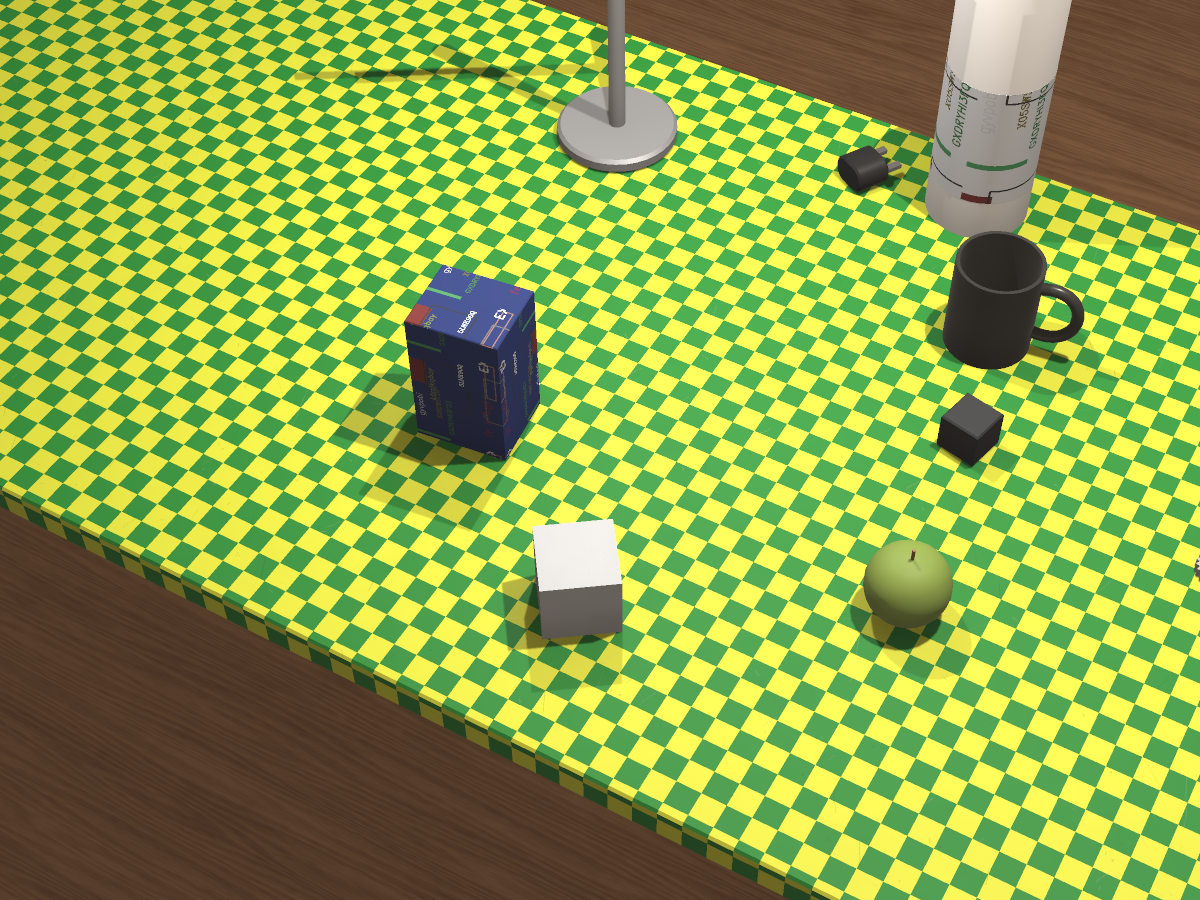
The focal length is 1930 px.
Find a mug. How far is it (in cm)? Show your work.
Position in the image: (1001, 316)
Endpoints: (973, 236), (1026, 353)
Span in the image = sqrt((1026 - 973)**2 + (353 - 236)**2) = 128 px
Physical span ~ 10.2 cm
Depth = focal length * physical span / span in the image = 1930 * 10.2 / 128 = 153.8 cm
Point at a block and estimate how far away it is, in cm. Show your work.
Position in the image: (970, 429)
Endpoints: (954, 454), (985, 404)
Span in the image = sqrt((985 - 954)**2 + (454 - 404)**2) = 59 px
Physical span ~ 4.5 cm
Depth = focal length * physical span / span in the image = 1930 * 4.5 / 59 = 147.2 cm
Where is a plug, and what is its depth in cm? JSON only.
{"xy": [865, 167], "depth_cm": 166.5}
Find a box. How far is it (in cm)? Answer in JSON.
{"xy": [473, 361], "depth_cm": 141.4}
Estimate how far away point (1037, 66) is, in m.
1.507
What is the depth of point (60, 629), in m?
2.267
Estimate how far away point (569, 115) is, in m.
1.731
